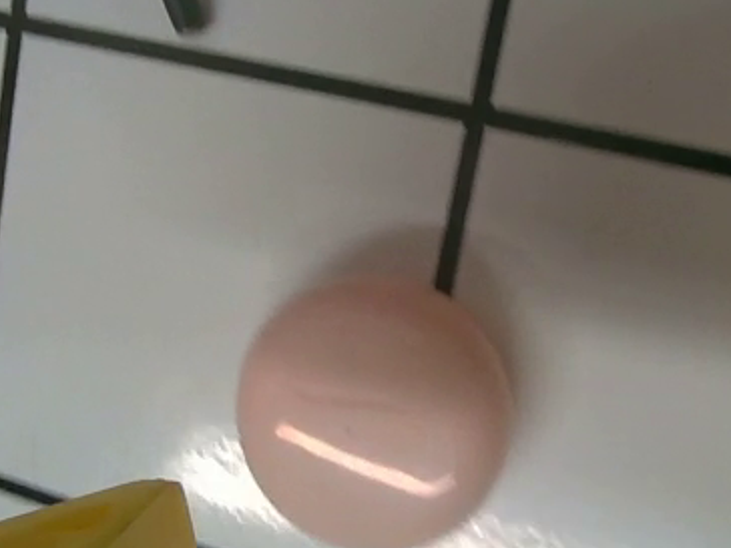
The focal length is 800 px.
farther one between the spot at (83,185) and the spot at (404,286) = spot at (83,185)
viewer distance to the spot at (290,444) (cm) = 14.1
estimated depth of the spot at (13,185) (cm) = 17.5
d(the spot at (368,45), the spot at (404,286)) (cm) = 4.5
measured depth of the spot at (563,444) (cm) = 14.4
